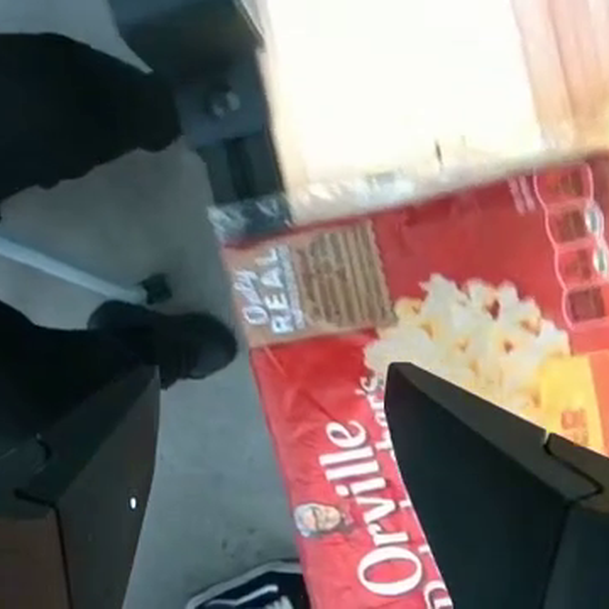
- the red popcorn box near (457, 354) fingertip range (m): 0.072
